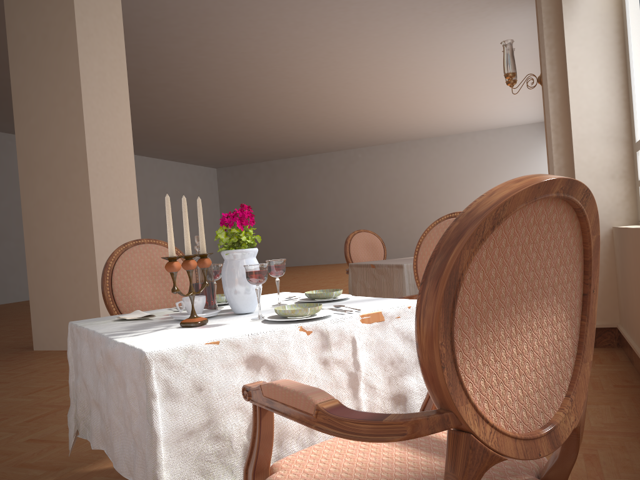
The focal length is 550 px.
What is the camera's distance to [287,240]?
20604mm

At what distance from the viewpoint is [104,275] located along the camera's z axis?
2.20 metres

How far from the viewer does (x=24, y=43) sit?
214 inches

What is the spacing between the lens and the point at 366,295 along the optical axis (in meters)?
3.88

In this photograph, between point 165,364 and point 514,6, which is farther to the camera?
point 514,6

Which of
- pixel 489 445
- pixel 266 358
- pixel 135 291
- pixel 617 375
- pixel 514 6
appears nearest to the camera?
pixel 489 445

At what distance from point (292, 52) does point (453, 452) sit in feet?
29.9

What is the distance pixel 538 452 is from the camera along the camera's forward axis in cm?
80

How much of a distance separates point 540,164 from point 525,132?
1.11 m

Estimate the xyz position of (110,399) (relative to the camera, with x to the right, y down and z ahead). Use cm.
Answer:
(-48, 35, 128)

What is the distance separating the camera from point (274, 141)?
16.9 m

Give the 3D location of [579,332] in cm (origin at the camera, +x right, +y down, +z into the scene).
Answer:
(43, 14, 92)

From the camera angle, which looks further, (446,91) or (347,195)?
(347,195)

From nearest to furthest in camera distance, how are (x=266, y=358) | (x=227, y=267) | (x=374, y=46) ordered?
(x=266, y=358), (x=227, y=267), (x=374, y=46)

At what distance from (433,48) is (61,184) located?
22.0ft

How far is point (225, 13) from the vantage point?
7418mm

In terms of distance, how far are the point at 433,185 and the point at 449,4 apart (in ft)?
36.3

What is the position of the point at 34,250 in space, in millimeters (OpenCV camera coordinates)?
(-2823, 41, 5484)

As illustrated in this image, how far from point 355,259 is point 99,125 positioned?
284 centimetres

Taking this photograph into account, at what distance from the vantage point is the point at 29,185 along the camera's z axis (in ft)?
18.0

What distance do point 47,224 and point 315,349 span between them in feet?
16.2

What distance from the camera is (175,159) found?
18640 millimetres

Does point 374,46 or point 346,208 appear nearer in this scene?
point 374,46
